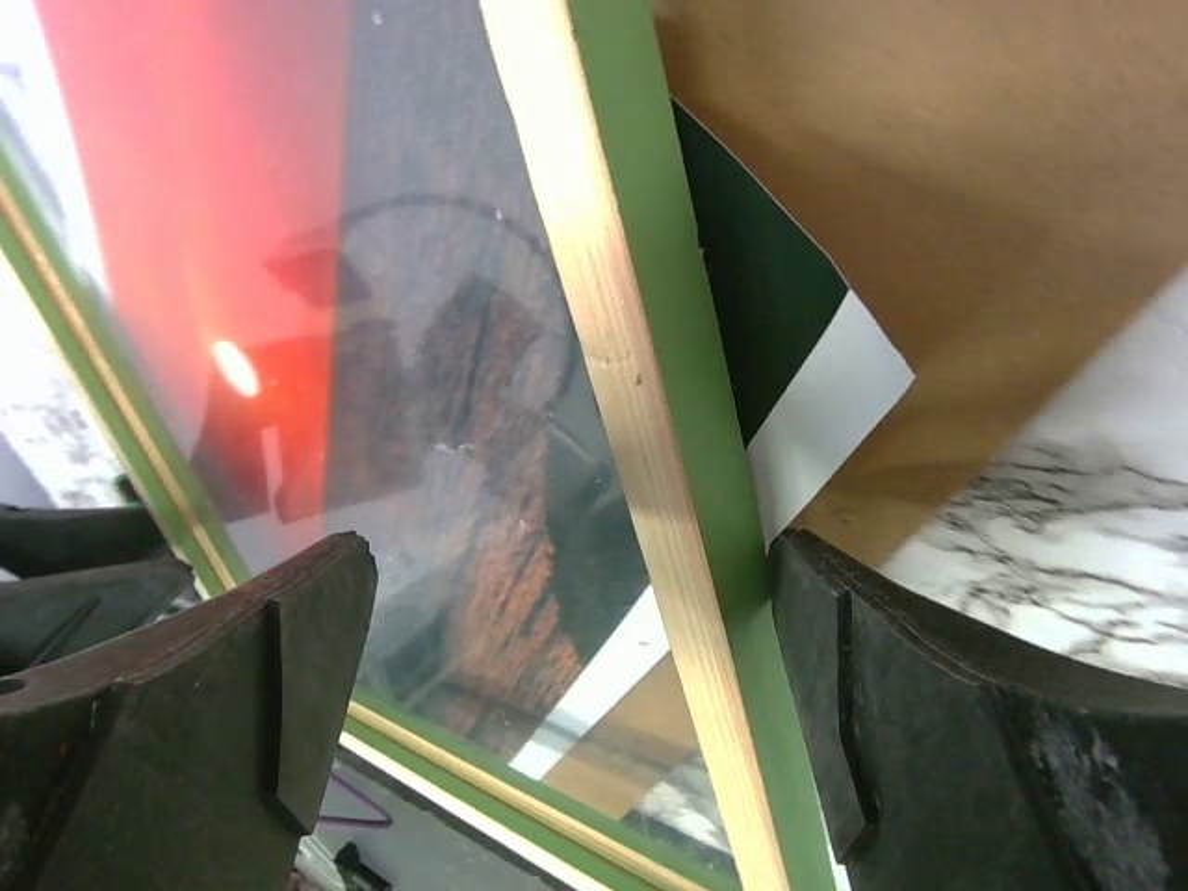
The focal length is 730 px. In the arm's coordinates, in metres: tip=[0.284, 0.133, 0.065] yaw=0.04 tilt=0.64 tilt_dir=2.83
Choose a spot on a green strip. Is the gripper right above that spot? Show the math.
Green strip: at (617, 32)
Going straight down, the gripper lands at: (659, 455)
Gap right in the picture ≈ -0.003 m
Gap up in the picture ≈ 0.090 m
Picture right, in the arm's axes = (cos(yaw), sin(yaw)) = (cos(0.04), sin(0.04)) = (0.999, 0.040)
Picture up, in the arm's axes = (-sin(yaw), cos(yaw)) = (-0.040, 0.999)
Move = gap right * picture right + gap up * picture up = -0.003 * (0.999, 0.040) + 0.090 * (-0.040, 0.999) = (-0.007, 0.090) m
New position = tip + move = (0.284, 0.133) + (-0.007, 0.090) = (0.277, 0.223) m
Distance to move = sqrt((-0.007)^2 + 0.090^2) = 0.090 m
Lined up (within 0.02 m)? 0.090 >= 0.02, so no
